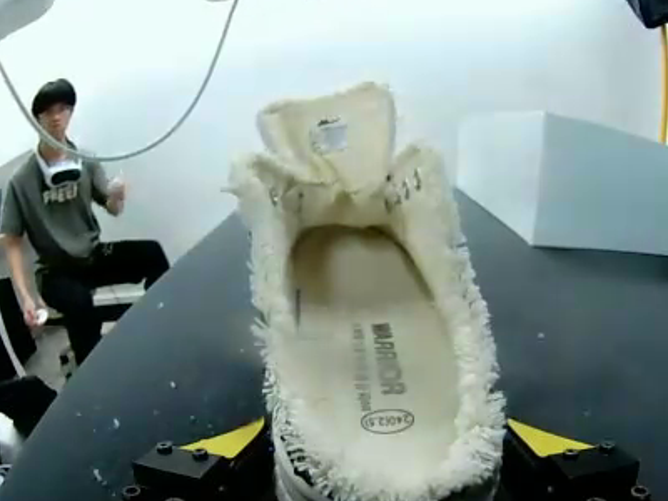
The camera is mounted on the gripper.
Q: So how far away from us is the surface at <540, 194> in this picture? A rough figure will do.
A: The depth of the surface at <540, 194> is 31 cm.
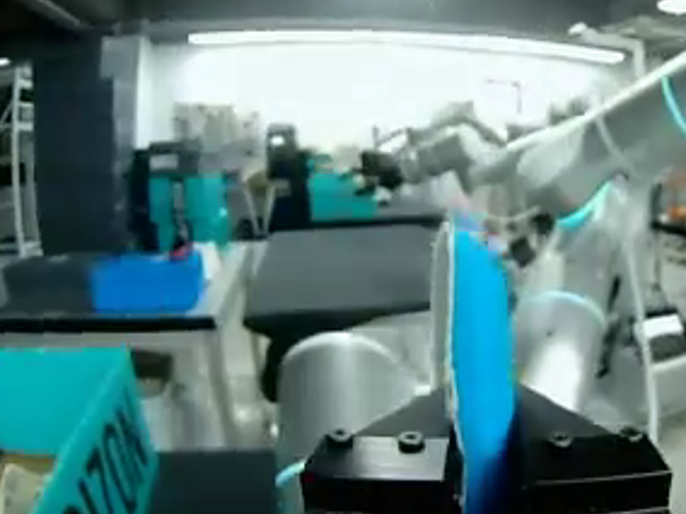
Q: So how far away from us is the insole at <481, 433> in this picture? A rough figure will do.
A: The depth of the insole at <481, 433> is 10 cm.
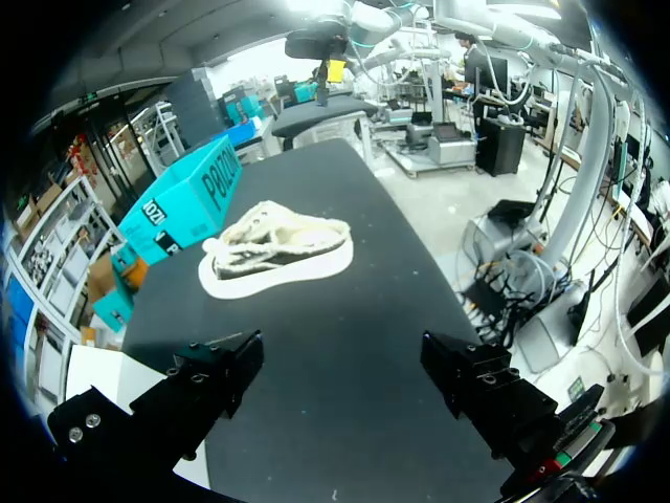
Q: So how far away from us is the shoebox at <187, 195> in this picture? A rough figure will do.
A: The depth of the shoebox at <187, 195> is 38 cm.
